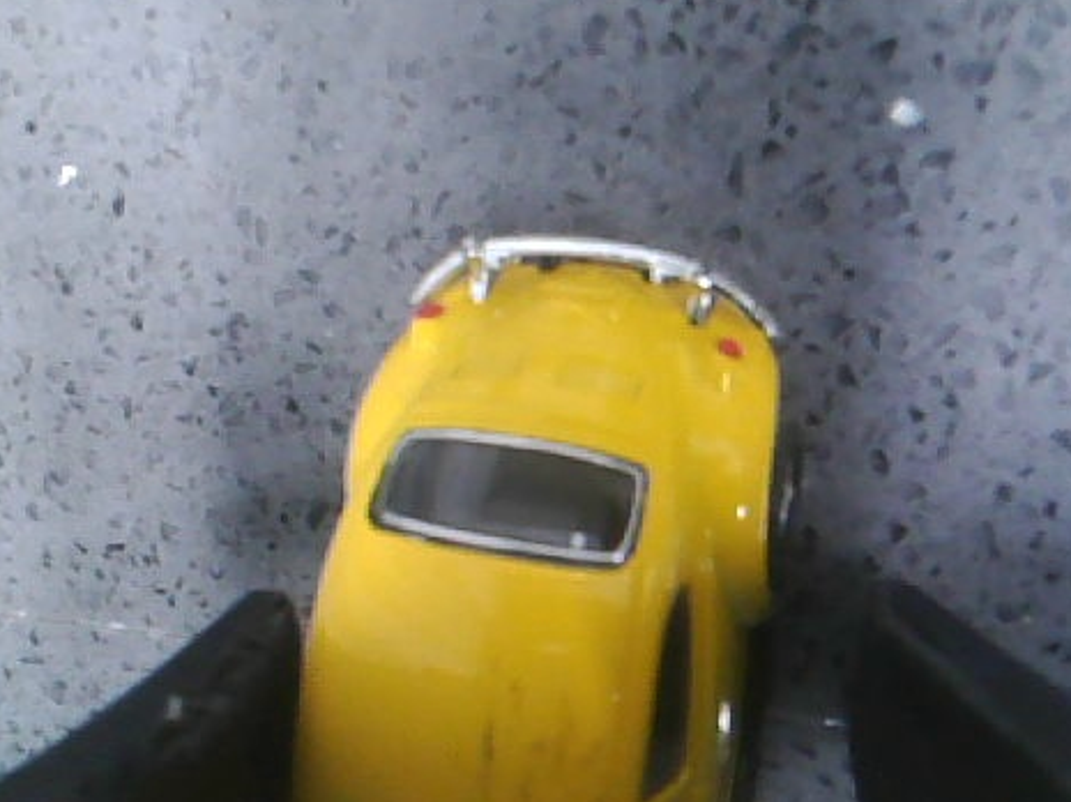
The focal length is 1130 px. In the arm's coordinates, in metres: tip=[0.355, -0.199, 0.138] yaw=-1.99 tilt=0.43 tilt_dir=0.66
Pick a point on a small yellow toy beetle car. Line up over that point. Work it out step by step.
Small yellow toy beetle car: at (547, 584)
Where the gripper would land: (566, 724)
Error right in the image ≈ 0.002 m
Error up in the image ≈ 0.020 m
Image right, in the arm's axes = (cos(yaw), sin(yaw)) = (cos(-1.99), sin(-1.99)) = (-0.407, -0.913)
Image up, in the arm's axes = (-sin(yaw), cos(yaw)) = (0.913, -0.407)
Move = error right × image right + error up × image up = 0.002 × (-0.407, -0.913) + 0.020 × (0.913, -0.407) = (0.017, -0.010) m
Target = tip + move = (0.355, -0.199) + (0.017, -0.010) = (0.372, -0.209) m
Distance to move = √(0.017² + (-0.010)²) = 0.01972 m
Already lined up (within 0.02 m)? 0.01972 < 0.02, so yes
